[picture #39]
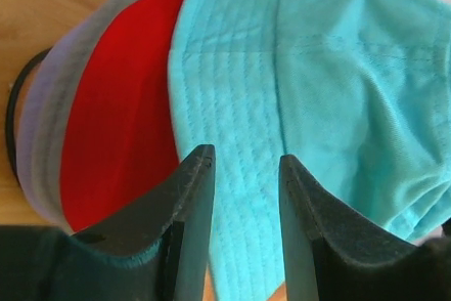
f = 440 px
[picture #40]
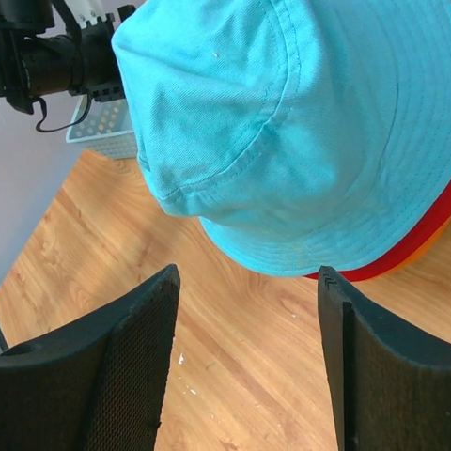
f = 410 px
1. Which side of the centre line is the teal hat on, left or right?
right
